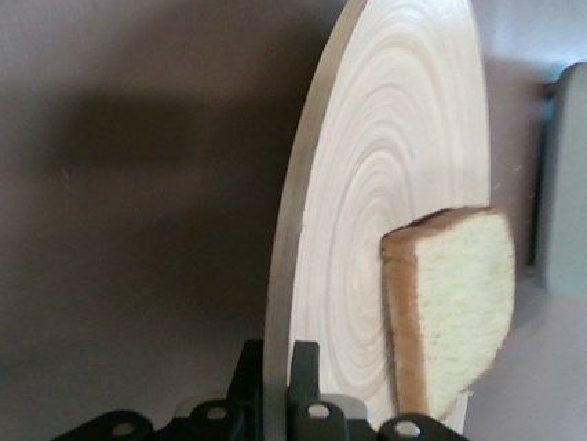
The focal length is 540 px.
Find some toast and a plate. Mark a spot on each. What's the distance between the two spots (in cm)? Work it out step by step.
Toast: pixel (459, 296), depth ≈ 29.9 cm
Plate: pixel (393, 130), depth ≈ 25.5 cm
Offset across the image ≈ 9.9 cm
Depth offset = 29.9 − 25.5 = 4.4 cm
Straight-line distance = √(offset across the image² + depth offset²) = √(9.9² + 4.4²) = 10.8 cm
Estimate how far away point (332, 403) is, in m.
0.124
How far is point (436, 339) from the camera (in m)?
0.281
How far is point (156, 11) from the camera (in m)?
0.211
